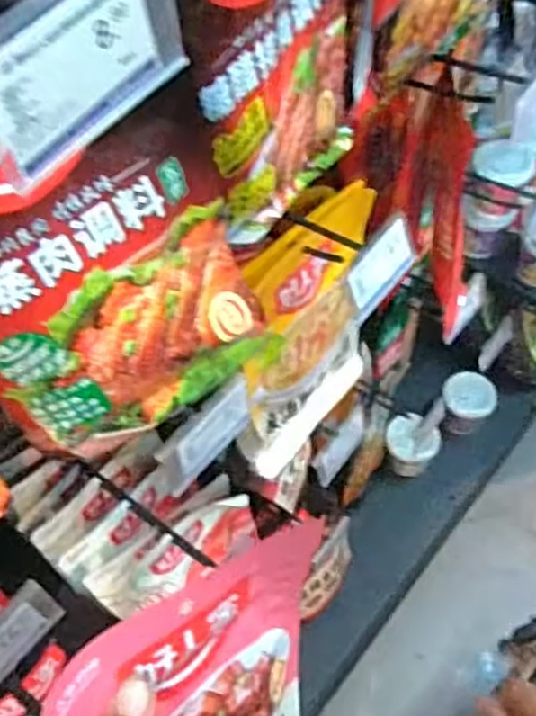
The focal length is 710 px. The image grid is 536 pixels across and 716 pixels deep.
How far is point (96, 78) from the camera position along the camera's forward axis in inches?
8.98

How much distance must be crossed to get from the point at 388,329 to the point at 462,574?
1.575 ft

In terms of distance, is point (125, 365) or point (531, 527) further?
point (531, 527)

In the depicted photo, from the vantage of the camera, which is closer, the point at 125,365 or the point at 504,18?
the point at 125,365

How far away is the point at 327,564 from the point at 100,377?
2.646 feet

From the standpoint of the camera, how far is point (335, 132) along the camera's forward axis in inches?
21.22

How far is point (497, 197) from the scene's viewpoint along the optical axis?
1.135 meters

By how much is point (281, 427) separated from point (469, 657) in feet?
2.692

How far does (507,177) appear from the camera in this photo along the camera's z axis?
112.1cm

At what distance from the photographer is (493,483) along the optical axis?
1.342 meters

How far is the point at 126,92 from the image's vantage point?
0.242 metres

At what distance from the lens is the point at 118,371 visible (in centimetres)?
39.1

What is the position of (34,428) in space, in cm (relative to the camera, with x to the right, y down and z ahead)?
(-13.5, 4.1, 40.5)

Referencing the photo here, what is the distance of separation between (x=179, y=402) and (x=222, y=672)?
157 mm

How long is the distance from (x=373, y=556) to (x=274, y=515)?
0.287 meters

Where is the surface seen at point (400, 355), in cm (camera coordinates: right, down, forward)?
(23.1, -0.4, 124.9)

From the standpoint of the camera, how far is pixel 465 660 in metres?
1.267

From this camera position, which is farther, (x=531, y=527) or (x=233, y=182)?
(x=531, y=527)

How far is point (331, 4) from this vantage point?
0.457 meters

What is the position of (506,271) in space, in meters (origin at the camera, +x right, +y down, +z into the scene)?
(0.414, -0.151, 1.252)

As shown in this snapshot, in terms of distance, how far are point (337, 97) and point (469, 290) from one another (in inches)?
14.45

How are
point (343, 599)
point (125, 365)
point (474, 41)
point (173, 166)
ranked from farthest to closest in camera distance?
point (343, 599)
point (474, 41)
point (125, 365)
point (173, 166)

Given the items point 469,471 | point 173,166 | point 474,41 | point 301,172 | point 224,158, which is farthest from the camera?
point 469,471
